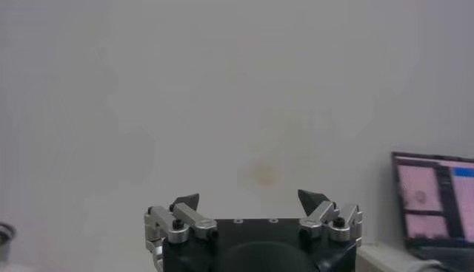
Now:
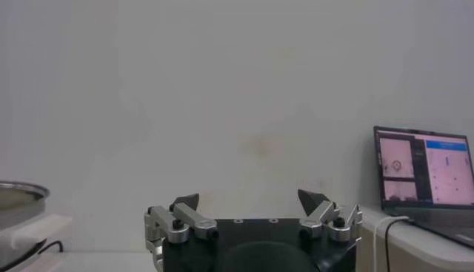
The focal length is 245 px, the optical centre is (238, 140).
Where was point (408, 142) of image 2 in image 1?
[431, 169]
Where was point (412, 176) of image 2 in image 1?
[439, 209]
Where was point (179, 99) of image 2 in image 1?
[177, 125]
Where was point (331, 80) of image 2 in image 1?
[341, 103]
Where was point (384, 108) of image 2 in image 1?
[402, 132]
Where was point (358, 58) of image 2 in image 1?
[369, 79]
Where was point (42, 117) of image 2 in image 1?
[34, 144]
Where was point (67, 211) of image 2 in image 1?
[53, 246]
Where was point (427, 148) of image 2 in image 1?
[455, 177]
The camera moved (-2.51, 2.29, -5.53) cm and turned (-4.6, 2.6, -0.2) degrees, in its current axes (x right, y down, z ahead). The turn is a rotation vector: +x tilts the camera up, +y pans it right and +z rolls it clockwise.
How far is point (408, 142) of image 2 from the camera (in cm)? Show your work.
In image 1: (431, 169)
Lens distortion: small
Corrected for the turn = (431, 169) rotated by (4.6, -2.6, 0.2) degrees = (412, 149)
Parallax in y = 149 - 142 = 7 px, too small to triangulate
Depth ≈ 75.6 cm
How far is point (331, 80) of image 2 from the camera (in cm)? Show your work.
In image 1: (341, 103)
Lens distortion: small
Corrected for the turn = (341, 103) rotated by (4.6, -2.6, 0.2) degrees = (330, 84)
Parallax in y = 84 - 80 = 4 px, too small to triangulate
Depth ≈ 75.2 cm
